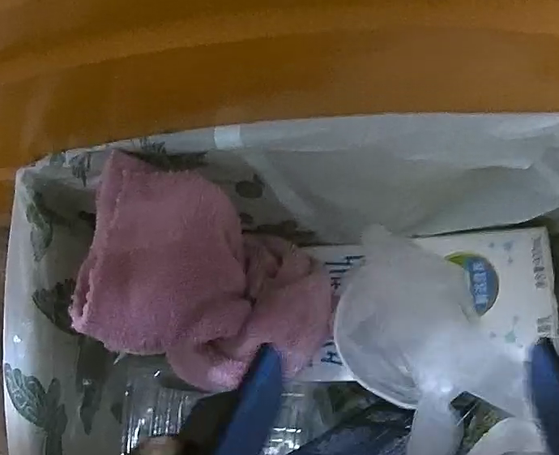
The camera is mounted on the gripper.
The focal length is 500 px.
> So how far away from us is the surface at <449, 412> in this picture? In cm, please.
18.4 centimeters.
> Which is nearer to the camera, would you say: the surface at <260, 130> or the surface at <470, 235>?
The surface at <260, 130>.
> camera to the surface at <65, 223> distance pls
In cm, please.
20.6 centimeters.
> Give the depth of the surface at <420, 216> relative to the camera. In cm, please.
20.8 centimeters.
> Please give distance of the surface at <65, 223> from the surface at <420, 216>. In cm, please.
15.5 centimeters.
